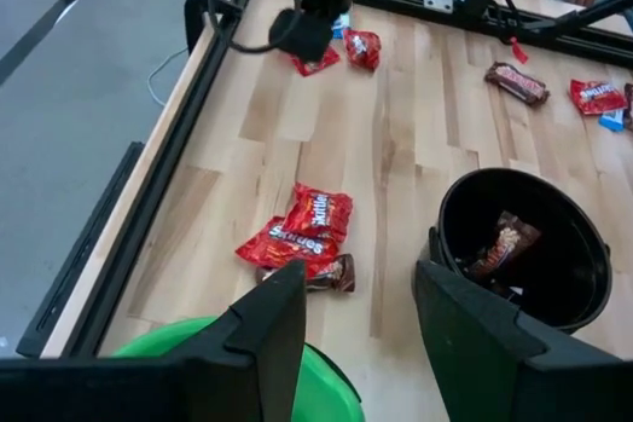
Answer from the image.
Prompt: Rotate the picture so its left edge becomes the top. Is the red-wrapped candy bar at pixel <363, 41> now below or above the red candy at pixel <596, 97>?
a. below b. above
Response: b. above

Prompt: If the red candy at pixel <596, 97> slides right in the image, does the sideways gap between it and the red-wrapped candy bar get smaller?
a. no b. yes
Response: a. no

